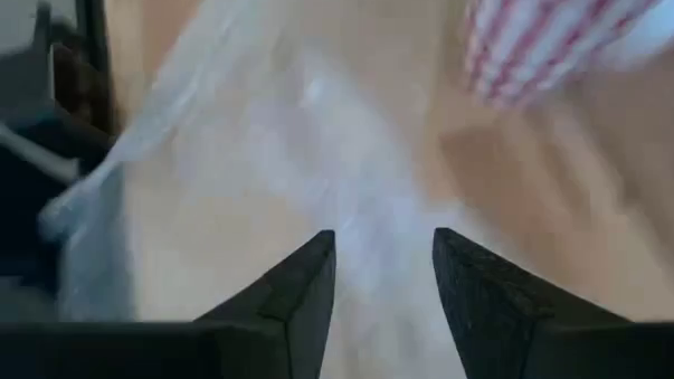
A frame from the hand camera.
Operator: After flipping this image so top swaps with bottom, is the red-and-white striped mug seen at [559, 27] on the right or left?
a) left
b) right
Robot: b) right
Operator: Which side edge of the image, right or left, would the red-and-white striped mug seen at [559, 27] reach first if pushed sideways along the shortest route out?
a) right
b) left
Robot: a) right
